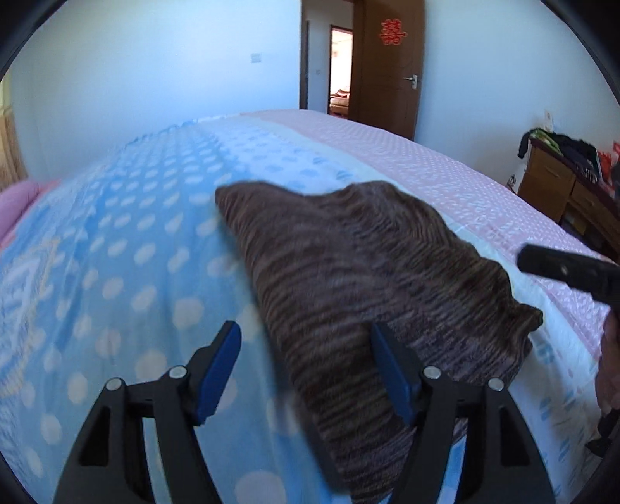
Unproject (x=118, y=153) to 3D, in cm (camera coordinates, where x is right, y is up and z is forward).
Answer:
(-73.0, 43.9, 65.0)

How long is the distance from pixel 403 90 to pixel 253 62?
4.665ft

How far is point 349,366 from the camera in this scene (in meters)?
0.11

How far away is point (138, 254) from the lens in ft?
0.74

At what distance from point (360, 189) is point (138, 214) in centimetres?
31.8

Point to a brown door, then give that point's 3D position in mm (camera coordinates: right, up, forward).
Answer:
(387,78), at (862, 1883, 1734)

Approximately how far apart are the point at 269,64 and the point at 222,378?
2340 millimetres

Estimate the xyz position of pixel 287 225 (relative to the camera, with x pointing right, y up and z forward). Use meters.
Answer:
(-0.012, 0.030, 0.182)

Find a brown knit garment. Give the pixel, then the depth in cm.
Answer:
(368,271), 16.7 cm

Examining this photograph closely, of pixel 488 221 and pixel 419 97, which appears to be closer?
pixel 488 221

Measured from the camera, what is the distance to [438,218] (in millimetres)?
209

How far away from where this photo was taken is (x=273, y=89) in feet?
5.64

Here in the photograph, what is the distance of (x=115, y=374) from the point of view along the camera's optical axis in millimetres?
127

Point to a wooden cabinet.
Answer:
(561, 193)

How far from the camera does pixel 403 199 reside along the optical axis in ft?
0.79

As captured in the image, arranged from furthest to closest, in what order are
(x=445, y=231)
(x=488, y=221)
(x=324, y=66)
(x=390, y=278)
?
(x=324, y=66) → (x=488, y=221) → (x=445, y=231) → (x=390, y=278)

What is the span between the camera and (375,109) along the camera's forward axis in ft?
6.81

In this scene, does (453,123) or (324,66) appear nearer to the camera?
(453,123)

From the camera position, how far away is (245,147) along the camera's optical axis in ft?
1.58

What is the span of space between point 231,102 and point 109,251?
1.99m
